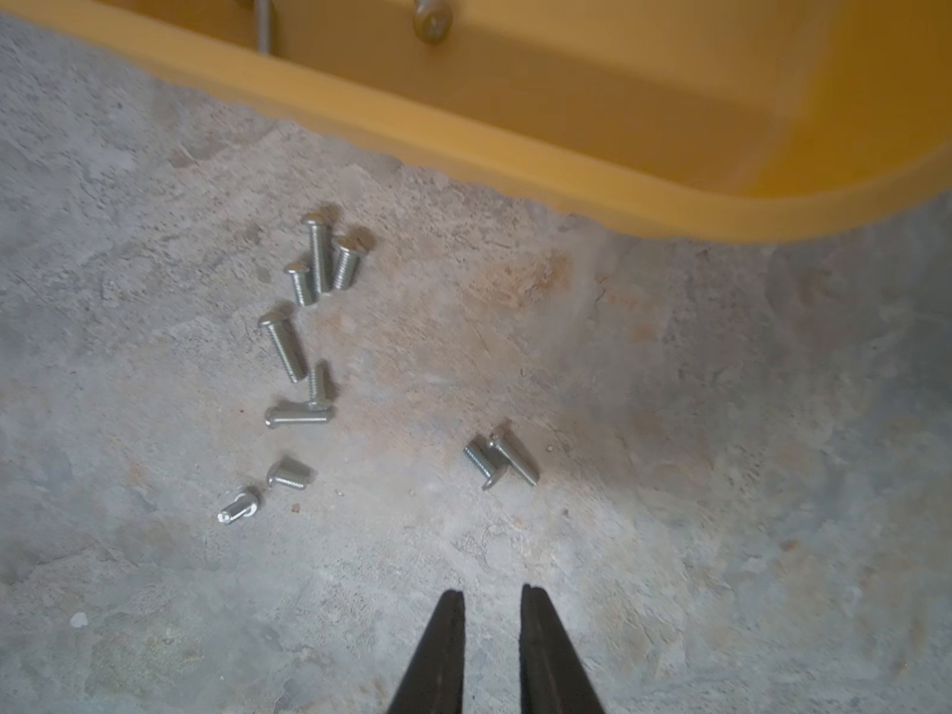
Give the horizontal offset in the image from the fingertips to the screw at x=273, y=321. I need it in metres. left: 0.077
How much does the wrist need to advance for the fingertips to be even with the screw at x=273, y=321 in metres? 0.069
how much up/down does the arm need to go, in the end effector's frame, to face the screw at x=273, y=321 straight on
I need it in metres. up: 0.042
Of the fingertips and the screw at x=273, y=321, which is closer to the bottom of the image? the fingertips
